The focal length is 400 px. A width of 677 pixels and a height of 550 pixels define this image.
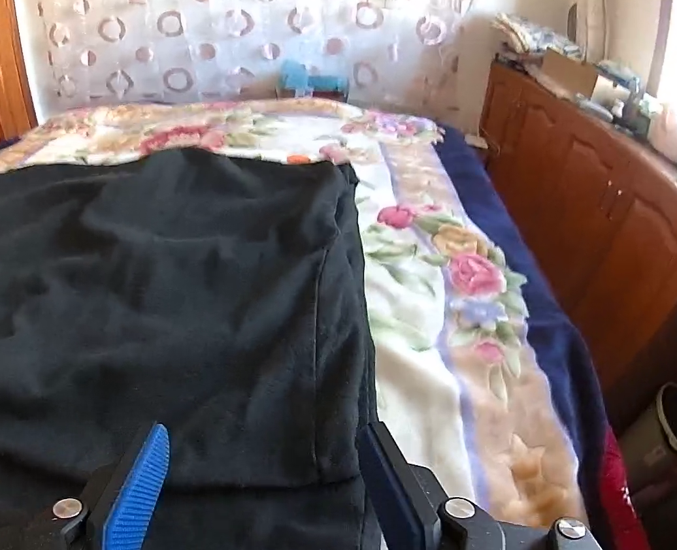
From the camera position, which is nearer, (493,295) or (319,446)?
(319,446)

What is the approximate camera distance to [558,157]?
1275mm

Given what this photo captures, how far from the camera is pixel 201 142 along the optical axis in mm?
995

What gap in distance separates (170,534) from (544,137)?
1623mm

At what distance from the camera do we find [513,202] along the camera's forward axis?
5.257ft

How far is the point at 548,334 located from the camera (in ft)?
1.946

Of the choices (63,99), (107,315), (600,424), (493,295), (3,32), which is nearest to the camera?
(107,315)

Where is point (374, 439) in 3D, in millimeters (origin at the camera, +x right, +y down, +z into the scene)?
(11, 43, 102)

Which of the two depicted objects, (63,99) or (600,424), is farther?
(63,99)

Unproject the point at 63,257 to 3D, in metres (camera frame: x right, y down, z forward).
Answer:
(-0.171, -0.016, 0.215)

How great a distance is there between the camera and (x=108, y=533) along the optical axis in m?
0.058

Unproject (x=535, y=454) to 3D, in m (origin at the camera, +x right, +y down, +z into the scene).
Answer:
(0.249, 0.204, 0.421)

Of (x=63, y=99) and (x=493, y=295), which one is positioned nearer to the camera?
(x=493, y=295)

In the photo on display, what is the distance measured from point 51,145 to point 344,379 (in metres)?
1.189

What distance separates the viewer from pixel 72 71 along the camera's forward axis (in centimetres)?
161.1

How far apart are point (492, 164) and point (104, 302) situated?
6.192 feet

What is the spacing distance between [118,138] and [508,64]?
165.6 cm

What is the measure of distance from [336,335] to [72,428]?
0.133 m

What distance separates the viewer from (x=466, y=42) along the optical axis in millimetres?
1648

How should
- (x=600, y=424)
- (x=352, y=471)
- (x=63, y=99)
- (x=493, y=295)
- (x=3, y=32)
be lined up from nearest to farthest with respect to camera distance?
(x=352, y=471) < (x=600, y=424) < (x=493, y=295) < (x=3, y=32) < (x=63, y=99)

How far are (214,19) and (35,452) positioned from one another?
6.488 feet

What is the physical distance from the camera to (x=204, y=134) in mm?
1032

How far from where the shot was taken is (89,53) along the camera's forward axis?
1570mm
